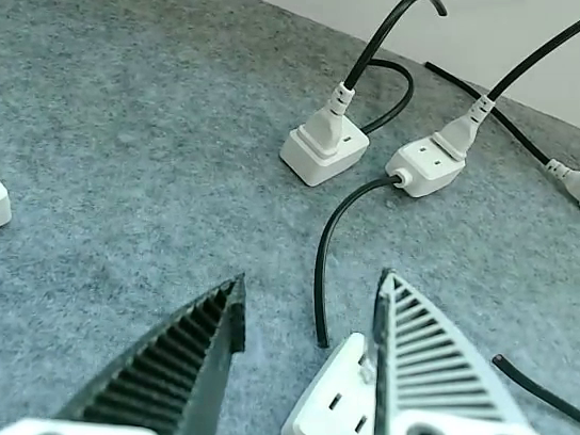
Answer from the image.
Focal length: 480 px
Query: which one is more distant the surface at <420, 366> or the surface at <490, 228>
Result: the surface at <490, 228>
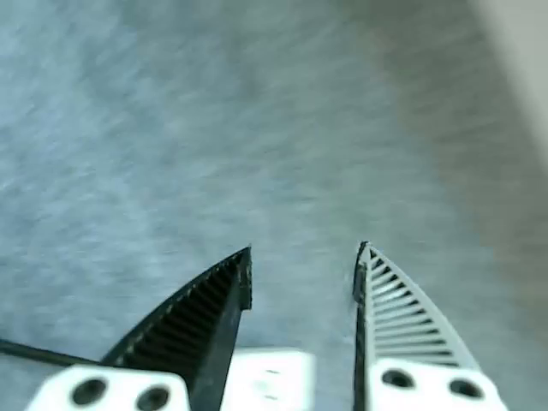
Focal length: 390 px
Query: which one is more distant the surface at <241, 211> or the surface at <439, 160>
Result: the surface at <439, 160>
